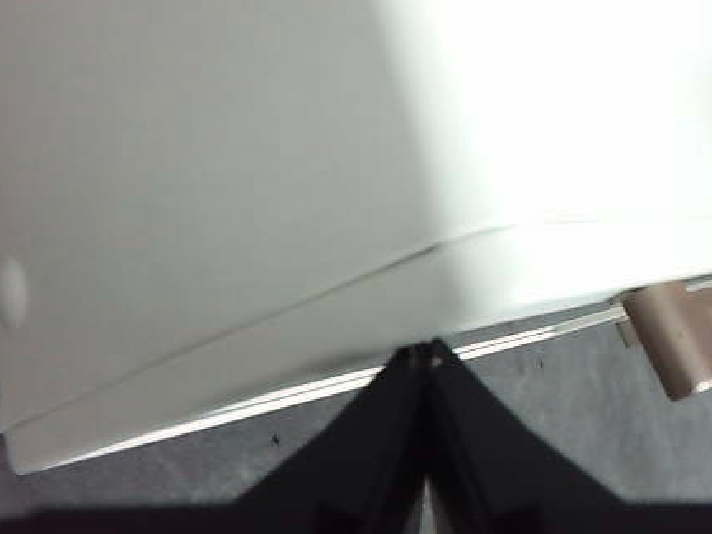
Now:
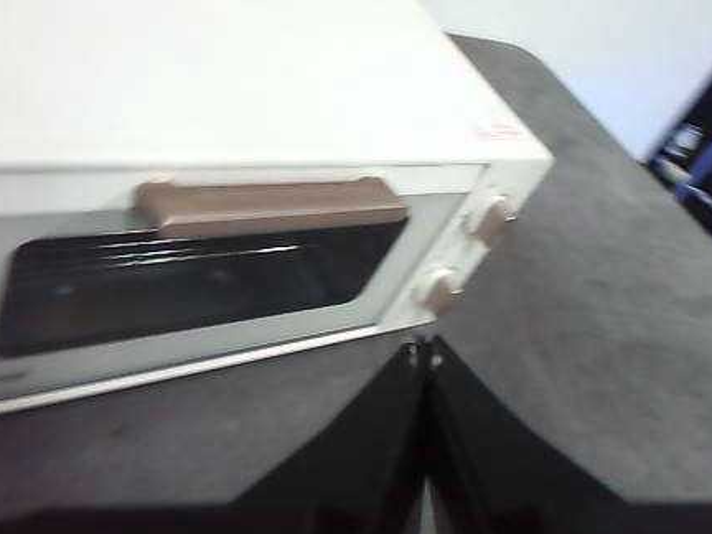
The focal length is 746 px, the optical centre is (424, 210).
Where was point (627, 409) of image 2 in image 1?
[707, 448]
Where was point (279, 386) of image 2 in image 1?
hidden
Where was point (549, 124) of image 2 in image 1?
hidden
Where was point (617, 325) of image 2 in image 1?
hidden
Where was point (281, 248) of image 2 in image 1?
hidden
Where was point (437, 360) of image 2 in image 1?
on the gripper
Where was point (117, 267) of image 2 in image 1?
hidden
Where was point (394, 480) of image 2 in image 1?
on the gripper
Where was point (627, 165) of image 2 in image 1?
out of view
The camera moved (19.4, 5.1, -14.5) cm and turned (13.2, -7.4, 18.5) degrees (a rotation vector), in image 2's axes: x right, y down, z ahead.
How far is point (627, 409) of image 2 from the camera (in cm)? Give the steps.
Match in image 1: (707, 448)
Lens distortion: small
With the camera's turn undone = (707, 448) rotated by (-13.2, 7.4, -18.5) degrees = (961, 536)
Disparity in x = 961 - 627 = 334 px
Pixels from centre = 961 - 424 = 537 px
Depth = (focal length * move right - pixels from centre * move ahead) / disparity = (746 * 19.4 - 537 * (-14.5)) / 334 = (14472.4 - (-7786.5)) / 334 = 22258.9 / 334 = 66.6 cm
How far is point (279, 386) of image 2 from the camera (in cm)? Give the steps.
Match in image 1: hidden, so can't triangulate
Depth by eye ≈ 50.3 cm
